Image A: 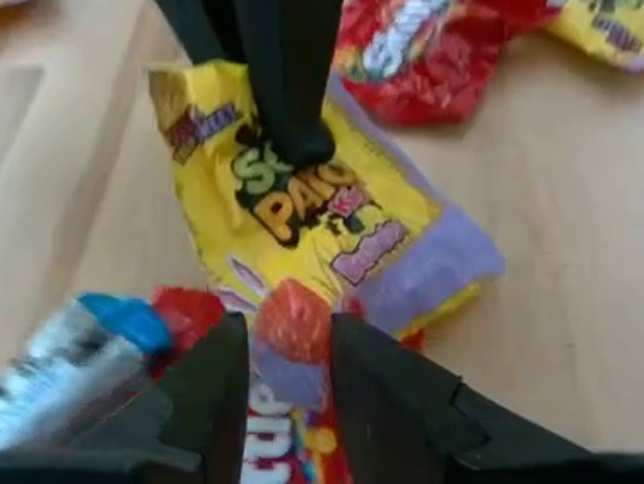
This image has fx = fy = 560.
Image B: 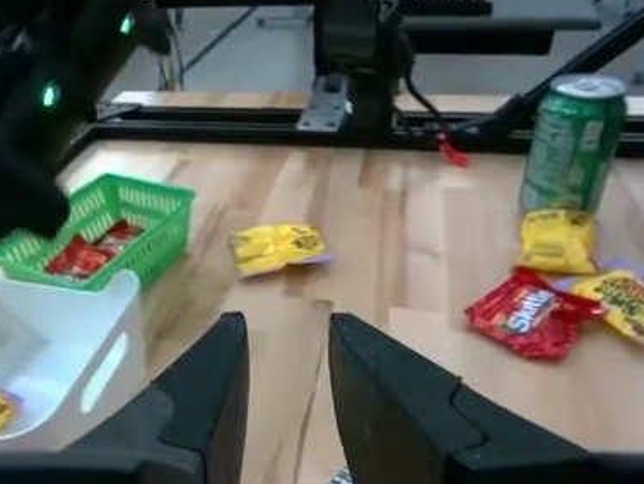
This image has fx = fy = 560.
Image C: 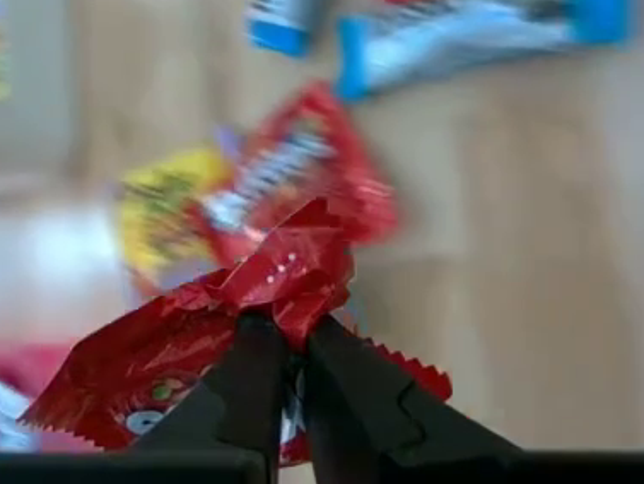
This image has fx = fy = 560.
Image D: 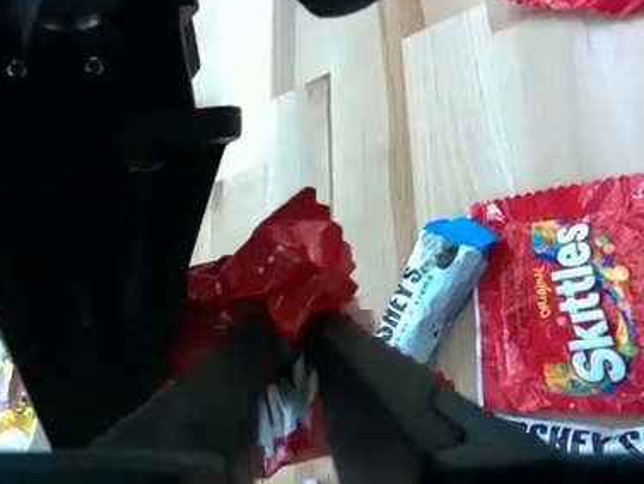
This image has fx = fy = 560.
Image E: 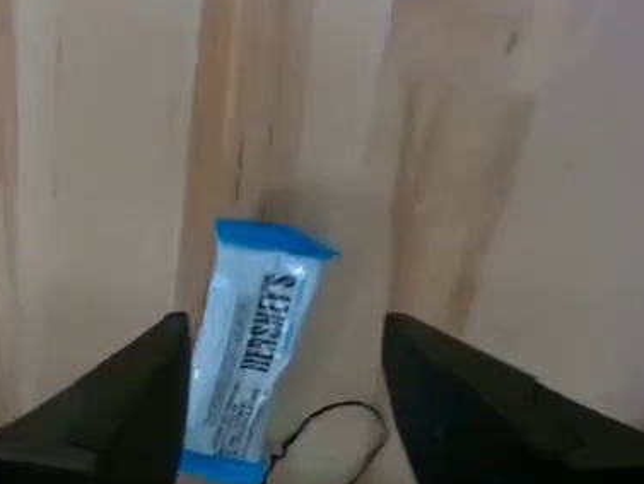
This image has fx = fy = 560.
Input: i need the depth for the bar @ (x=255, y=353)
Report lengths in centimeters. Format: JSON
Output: {"value_cm": 15.9}
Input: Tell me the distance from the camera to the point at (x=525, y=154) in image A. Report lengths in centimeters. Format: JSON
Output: {"value_cm": 18.1}
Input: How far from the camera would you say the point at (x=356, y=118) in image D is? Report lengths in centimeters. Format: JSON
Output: {"value_cm": 30.0}
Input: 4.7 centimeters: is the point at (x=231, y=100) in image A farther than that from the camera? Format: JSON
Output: {"value": true}
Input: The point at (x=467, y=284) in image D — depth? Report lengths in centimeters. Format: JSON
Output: {"value_cm": 22.8}
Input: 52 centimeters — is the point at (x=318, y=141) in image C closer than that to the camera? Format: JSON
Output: {"value": true}
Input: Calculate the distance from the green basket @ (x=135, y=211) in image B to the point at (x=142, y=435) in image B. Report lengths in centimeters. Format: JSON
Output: {"value_cm": 49.2}
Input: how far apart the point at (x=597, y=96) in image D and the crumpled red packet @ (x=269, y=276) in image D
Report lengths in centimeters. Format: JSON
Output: {"value_cm": 18.5}
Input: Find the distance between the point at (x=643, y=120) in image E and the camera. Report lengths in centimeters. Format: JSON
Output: {"value_cm": 16.8}
